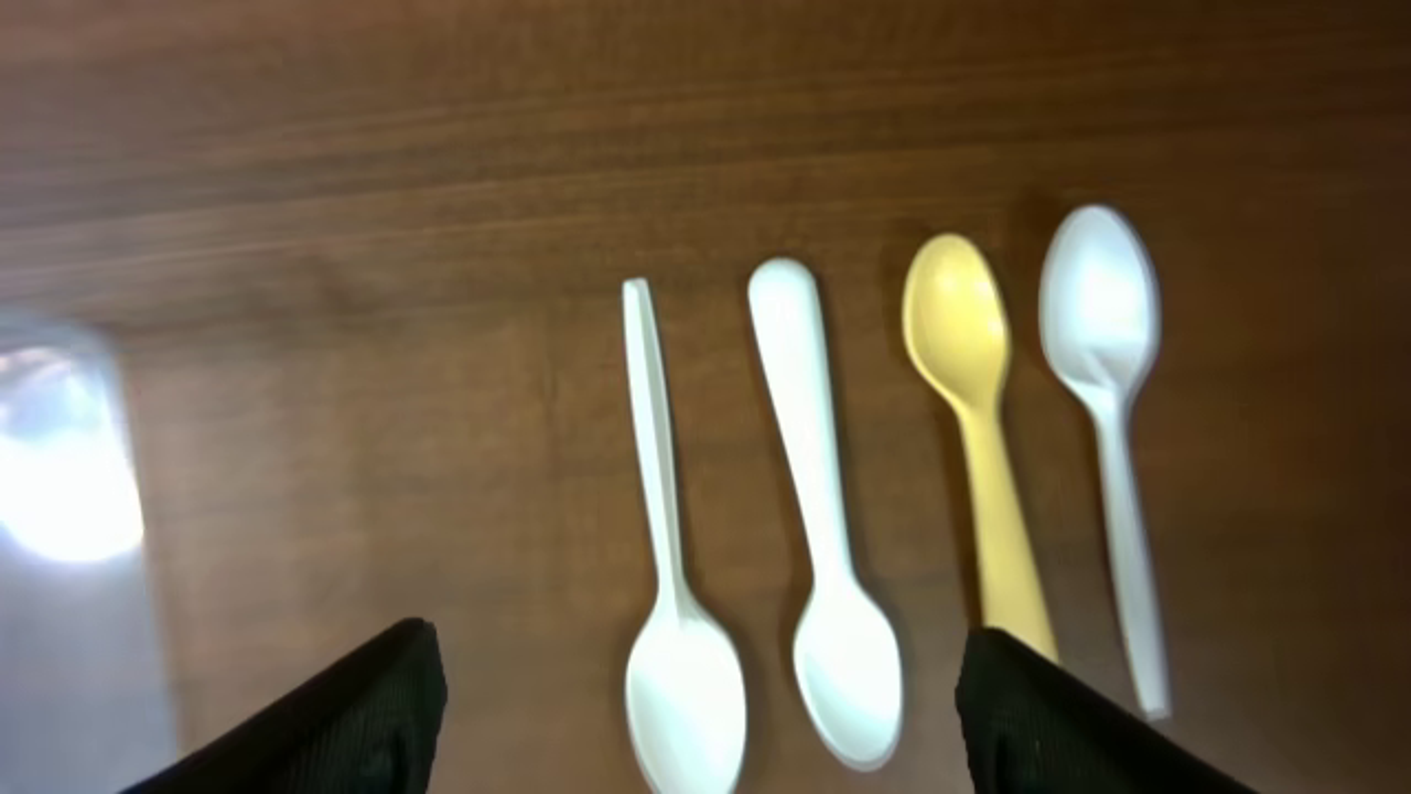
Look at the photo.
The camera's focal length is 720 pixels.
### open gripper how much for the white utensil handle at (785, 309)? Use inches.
0.7 in

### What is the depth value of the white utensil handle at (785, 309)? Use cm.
23.4 cm

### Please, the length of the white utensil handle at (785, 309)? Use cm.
10.4 cm

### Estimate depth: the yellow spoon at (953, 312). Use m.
0.228 m

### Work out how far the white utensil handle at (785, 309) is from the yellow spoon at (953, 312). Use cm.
5.3 cm

